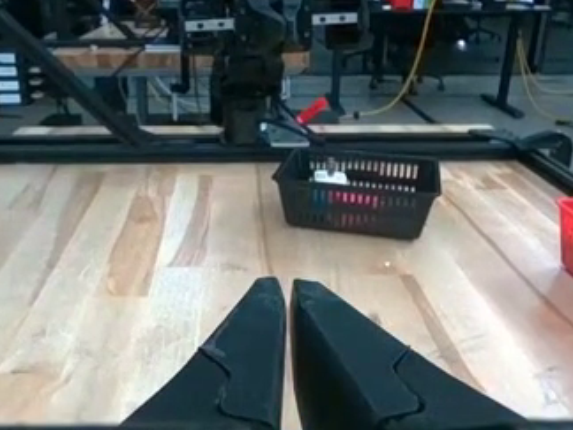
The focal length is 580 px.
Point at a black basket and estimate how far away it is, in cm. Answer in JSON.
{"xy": [379, 206], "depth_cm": 53.3}
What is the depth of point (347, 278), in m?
0.482
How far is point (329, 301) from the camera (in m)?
0.094
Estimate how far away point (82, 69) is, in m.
1.732
